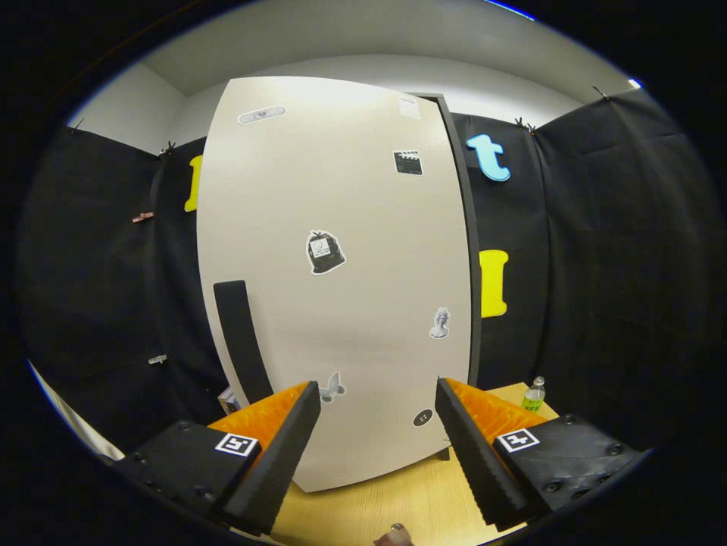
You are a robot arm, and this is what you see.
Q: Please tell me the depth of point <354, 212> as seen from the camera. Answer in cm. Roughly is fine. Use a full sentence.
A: Point <354, 212> lies at roughly 27 centimetres from the camera.
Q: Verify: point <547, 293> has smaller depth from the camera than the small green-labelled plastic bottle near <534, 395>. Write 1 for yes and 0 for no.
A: 0
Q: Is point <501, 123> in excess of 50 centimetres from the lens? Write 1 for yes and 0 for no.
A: 1
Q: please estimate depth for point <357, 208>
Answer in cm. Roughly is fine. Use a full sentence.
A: The distance from the camera to point <357, 208> is 27 centimetres.
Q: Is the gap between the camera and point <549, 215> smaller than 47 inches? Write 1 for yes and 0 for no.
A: 1
